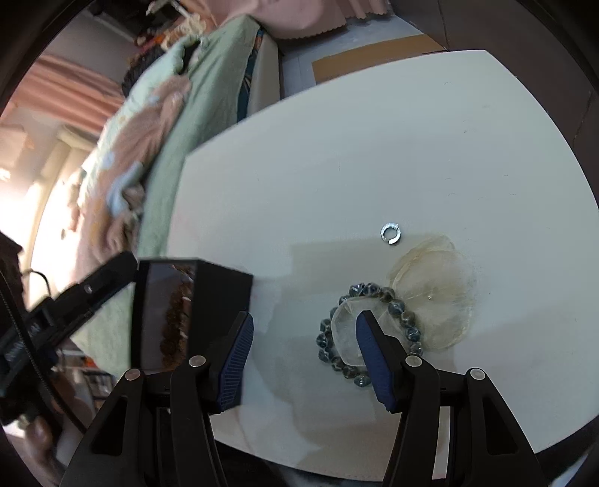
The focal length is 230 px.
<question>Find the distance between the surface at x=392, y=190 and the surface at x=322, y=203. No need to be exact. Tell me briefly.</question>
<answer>About 5 centimetres, straight-line.</answer>
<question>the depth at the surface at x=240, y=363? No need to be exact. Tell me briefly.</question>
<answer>Roughly 9 centimetres.</answer>
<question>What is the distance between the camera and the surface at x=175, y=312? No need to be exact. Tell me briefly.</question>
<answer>19 centimetres or so.</answer>
